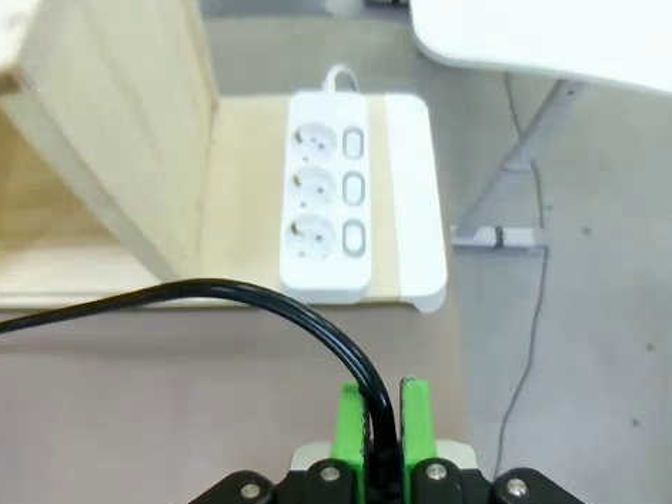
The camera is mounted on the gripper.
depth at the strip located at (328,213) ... 15.5 in
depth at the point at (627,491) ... 47.8 in
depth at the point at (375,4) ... 70.3 in
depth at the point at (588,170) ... 60.9 in
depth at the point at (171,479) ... 16.0 in
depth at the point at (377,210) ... 17.2 in
